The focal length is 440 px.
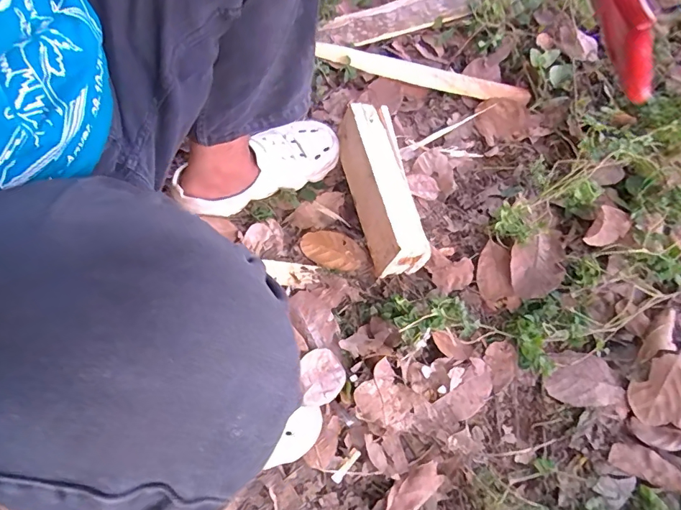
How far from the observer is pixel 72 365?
0.155m

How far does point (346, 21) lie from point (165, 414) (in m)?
0.915

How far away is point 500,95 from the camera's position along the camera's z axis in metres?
0.837

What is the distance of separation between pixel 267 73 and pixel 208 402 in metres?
0.465

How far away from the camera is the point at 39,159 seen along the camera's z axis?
0.295m

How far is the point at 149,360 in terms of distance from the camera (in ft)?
0.520

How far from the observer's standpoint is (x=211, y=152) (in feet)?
1.969

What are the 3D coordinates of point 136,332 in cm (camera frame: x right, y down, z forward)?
(-7.4, 2.8, 15.9)

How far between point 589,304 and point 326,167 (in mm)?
466

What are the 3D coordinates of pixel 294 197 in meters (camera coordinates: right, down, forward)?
(-0.076, -0.097, 0.725)

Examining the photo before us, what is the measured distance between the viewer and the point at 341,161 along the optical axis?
75.0 centimetres

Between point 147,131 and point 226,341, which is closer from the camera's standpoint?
point 226,341

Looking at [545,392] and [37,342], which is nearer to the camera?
[37,342]

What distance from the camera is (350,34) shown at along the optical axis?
2.892 ft

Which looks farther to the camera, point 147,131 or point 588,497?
point 588,497

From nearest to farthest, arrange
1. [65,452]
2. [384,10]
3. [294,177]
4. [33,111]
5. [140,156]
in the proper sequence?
[65,452] → [33,111] → [140,156] → [294,177] → [384,10]

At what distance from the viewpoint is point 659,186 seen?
71.5 cm

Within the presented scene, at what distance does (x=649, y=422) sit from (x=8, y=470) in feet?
2.323

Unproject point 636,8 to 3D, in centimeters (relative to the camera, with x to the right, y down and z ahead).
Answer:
(22.6, -18.9, 33.3)

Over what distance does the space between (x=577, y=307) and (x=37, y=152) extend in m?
0.685

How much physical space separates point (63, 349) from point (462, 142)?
77.5 centimetres

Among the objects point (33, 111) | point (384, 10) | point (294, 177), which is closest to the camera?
point (33, 111)

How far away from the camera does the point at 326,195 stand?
0.740 m
